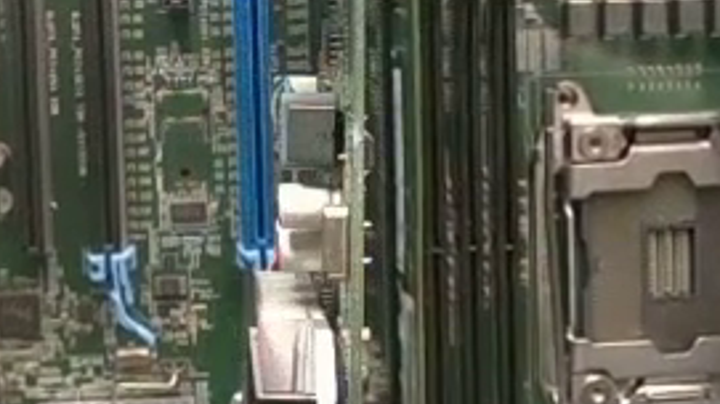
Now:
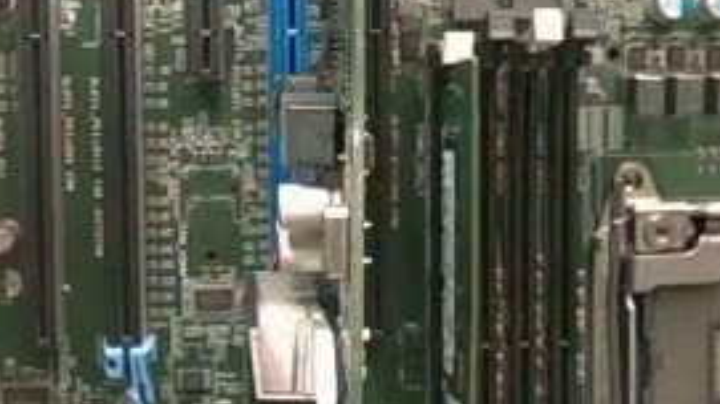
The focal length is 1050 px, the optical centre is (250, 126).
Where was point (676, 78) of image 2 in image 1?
[605, 2]
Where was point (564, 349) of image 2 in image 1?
[509, 252]
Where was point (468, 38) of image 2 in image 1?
out of view
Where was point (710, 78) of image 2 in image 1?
[637, 2]
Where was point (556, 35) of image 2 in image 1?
out of view
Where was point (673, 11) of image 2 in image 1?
out of view
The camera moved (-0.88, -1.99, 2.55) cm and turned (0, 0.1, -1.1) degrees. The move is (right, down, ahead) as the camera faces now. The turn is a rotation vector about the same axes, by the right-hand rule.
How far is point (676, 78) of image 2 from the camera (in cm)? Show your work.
In image 1: (605, 2)
Lens distortion: small
With the camera's turn undone = (605, 2) rotated by (0, -0.1, 1.1) degrees = (605, 9)
Disparity in x = 605 − 676 = -71 px
Pixels from centre = 605 − 250 = 355 px
Depth = (focal length × move right − pixels from centre × move ahead) ÷ disparity = (1050 × (-0.88) − 355 × 2.55) ÷ (-71) = (-924 − 905.25) ÷ (-71) = -1829.25 ÷ (-71) = 25.8 cm
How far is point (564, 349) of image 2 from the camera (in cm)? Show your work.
In image 1: (509, 252)
Lens distortion: small
With the camera's turn undone = (509, 252) rotated by (0, -0.1, 1.1) degrees = (505, 257)
Disparity in y = 257 − 349 = -92 px
Pixels from centre = 257 − 126 = 131 px
Depth = (focal length × move down − pixels from centre × move ahead) ÷ disparity = (1050 × (-1.99) − 131 × 2.55) ÷ (-92) = (-2089.5 − 334.05) ÷ (-92) = -2423.55 ÷ (-92) = 26.3 cm
